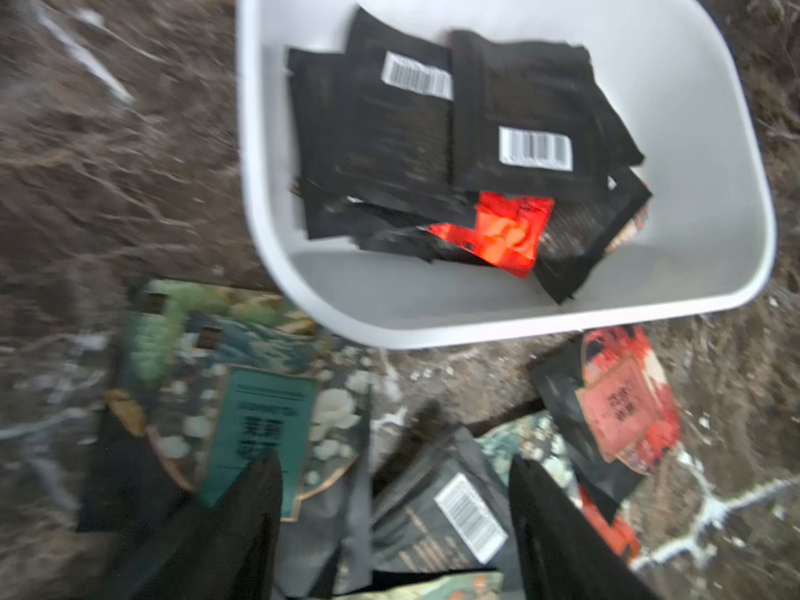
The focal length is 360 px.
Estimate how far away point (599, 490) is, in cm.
19.1
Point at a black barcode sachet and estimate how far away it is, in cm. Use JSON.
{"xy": [457, 498], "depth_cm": 16.8}
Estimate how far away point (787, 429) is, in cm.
24.8
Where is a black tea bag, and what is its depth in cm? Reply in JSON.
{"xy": [540, 133], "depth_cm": 16.9}
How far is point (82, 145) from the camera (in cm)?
15.6
